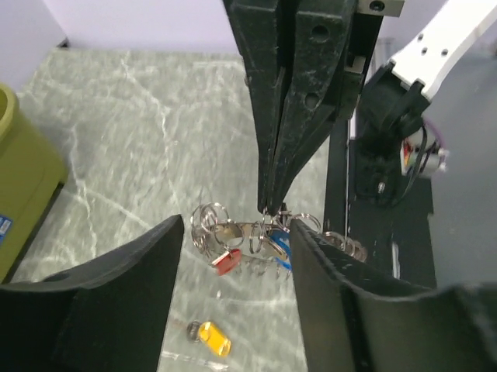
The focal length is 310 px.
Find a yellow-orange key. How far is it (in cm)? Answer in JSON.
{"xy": [211, 336], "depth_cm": 39.2}
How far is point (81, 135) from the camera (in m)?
0.603
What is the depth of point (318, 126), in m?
0.188
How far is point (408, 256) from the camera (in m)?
0.420
